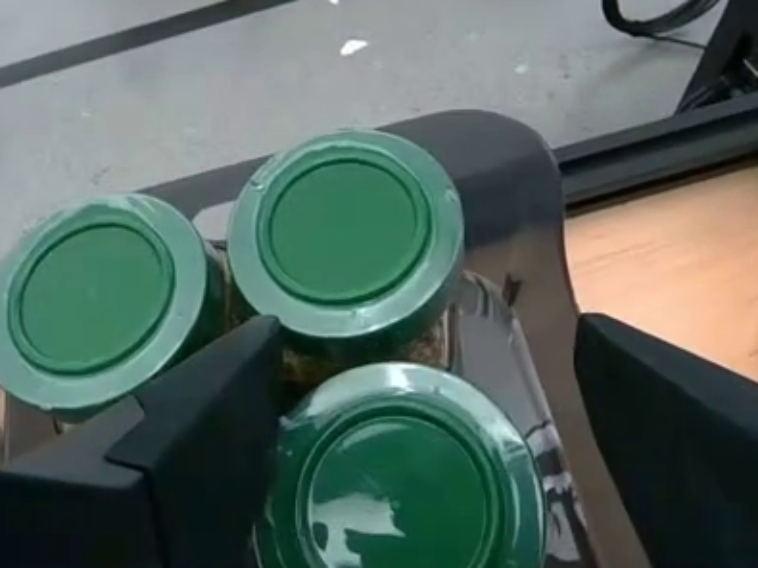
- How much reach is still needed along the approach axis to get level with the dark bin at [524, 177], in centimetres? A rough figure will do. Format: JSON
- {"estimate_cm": 5}
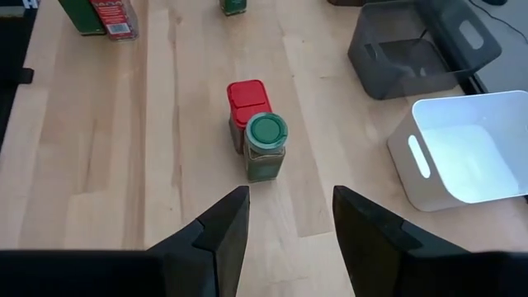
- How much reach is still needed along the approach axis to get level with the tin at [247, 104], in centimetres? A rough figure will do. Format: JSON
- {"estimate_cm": 22}
